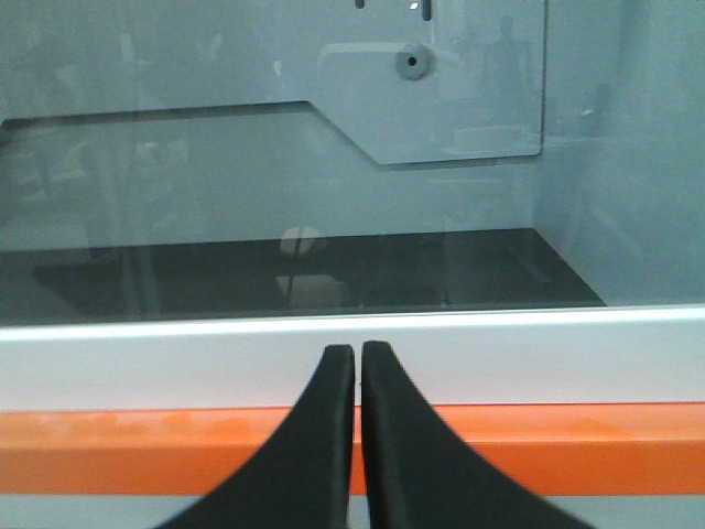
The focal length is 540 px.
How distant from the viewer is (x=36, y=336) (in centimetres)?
21.6

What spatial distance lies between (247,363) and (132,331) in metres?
0.046

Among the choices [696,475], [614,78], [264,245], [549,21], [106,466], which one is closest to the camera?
[696,475]

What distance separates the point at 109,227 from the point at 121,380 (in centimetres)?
87.3

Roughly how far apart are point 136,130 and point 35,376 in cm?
80.4

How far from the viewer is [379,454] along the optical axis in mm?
81

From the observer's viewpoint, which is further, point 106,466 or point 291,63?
point 291,63

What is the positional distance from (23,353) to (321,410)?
7.11 inches

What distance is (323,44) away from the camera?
87.1 centimetres

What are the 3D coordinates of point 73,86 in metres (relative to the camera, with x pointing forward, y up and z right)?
(0.905, 0.263, -0.458)

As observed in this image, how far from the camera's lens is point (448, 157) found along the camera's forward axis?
0.873 metres

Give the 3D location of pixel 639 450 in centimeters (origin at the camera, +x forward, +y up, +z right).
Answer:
(18.6, -6.9, 9.8)

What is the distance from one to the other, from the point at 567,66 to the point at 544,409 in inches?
28.12

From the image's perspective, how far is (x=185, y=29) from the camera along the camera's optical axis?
869 mm

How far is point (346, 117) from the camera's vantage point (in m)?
0.872

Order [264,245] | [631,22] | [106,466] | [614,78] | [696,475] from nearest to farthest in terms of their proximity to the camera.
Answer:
[696,475], [106,466], [631,22], [614,78], [264,245]

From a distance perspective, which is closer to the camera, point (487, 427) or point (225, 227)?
point (487, 427)

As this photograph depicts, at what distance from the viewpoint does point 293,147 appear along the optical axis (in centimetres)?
94.2

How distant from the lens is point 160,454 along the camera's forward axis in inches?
8.08

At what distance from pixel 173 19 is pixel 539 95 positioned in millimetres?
592

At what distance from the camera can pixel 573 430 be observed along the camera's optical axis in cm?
19.2

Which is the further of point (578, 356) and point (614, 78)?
point (614, 78)

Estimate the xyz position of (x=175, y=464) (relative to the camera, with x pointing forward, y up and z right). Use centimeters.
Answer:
(20.6, -8.2, -6.6)
